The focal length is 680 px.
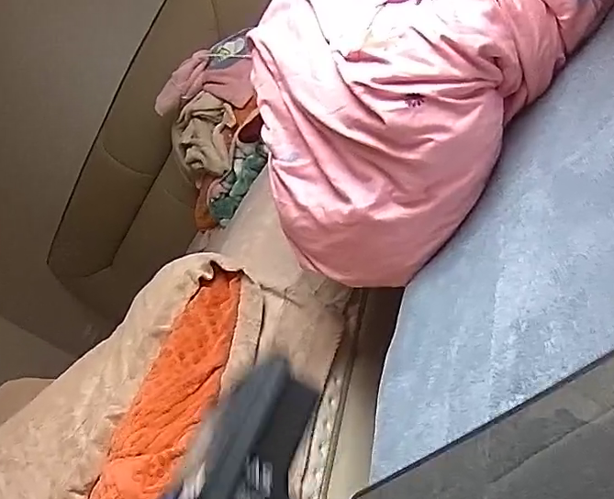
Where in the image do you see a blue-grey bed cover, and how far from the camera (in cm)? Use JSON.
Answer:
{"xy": [576, 219], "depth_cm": 63.8}

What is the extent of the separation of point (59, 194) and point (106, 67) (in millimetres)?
659

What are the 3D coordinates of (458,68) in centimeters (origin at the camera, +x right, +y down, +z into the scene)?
(16.7, -21.3, 75.6)

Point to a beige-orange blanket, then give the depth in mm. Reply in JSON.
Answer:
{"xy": [165, 421], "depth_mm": 994}

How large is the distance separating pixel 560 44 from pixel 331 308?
651mm

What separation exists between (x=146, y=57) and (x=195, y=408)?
1558 millimetres

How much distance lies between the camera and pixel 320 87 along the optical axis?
33.38 inches

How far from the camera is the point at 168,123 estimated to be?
2.11 metres

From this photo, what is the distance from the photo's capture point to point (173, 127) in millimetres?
2061

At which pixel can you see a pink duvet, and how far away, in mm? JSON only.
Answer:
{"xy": [439, 54], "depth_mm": 751}

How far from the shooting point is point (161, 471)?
922 mm

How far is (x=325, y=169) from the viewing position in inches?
35.07

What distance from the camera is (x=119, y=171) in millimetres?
2505

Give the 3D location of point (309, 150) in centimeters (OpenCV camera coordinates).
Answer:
(0.3, -13.2, 90.9)

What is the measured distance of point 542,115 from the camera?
84.6 centimetres

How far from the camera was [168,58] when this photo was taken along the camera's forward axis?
7.208 feet

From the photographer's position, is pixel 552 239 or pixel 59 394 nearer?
pixel 552 239

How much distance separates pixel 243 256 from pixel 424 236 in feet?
1.64

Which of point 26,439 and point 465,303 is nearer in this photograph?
point 465,303

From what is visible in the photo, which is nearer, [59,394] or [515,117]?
[515,117]
